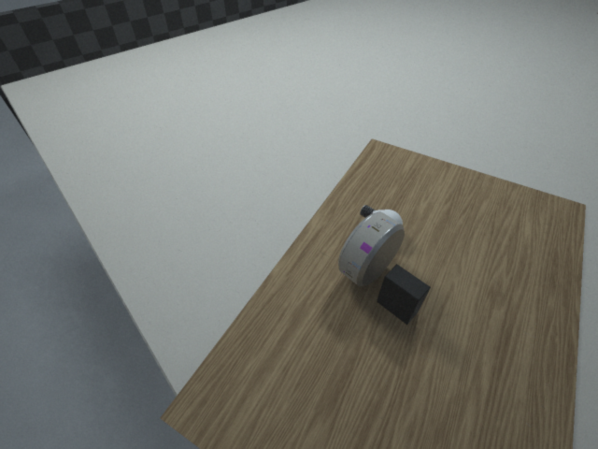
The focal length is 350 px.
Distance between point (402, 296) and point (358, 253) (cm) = 6.4 centimetres
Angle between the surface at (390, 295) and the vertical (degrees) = 0 deg
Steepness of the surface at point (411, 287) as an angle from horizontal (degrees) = 1 deg
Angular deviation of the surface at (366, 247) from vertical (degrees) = 52 deg
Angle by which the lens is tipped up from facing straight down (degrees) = 42 deg
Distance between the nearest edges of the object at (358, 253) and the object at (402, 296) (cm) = 1.8 centimetres
